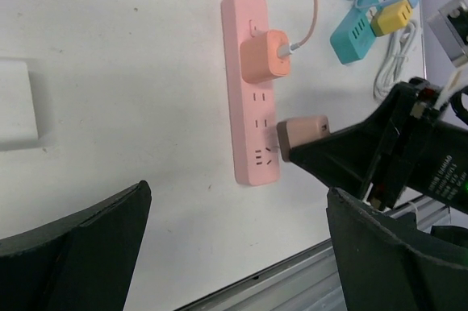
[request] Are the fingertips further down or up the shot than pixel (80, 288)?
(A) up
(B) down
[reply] A
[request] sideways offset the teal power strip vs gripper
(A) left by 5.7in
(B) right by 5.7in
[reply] B
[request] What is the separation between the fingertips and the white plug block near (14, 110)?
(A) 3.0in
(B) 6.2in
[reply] B
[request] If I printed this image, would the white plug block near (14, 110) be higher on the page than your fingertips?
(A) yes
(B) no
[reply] A
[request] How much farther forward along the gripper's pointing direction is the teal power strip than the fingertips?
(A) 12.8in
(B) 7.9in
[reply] A
